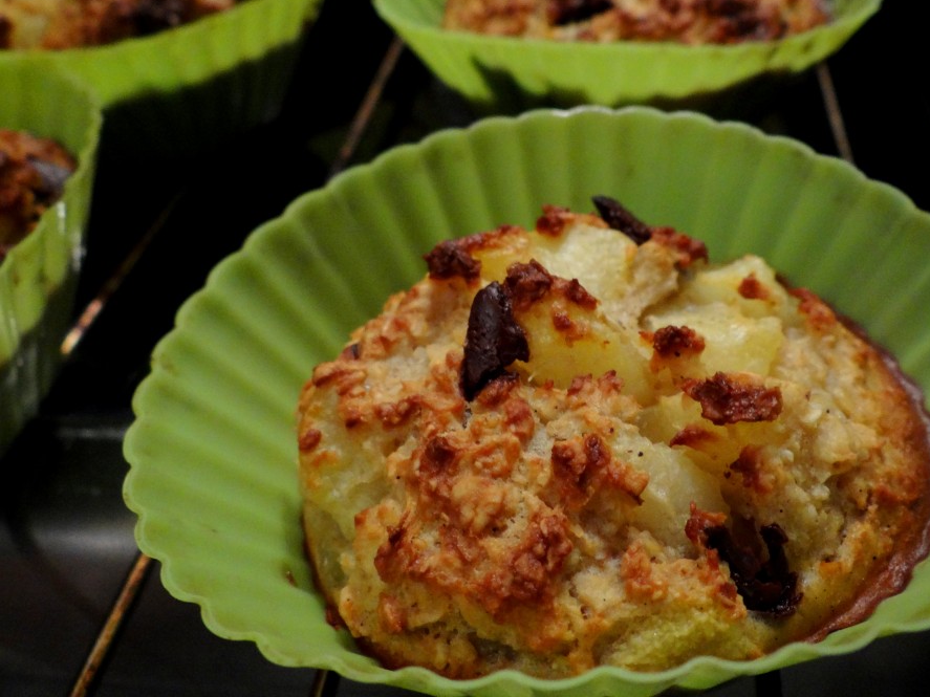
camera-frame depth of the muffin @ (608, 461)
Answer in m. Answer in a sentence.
The depth is 0.124 m.
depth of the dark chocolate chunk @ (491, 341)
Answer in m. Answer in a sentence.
The depth is 0.131 m.
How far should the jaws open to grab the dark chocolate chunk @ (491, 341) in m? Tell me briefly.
0.006 m or so.
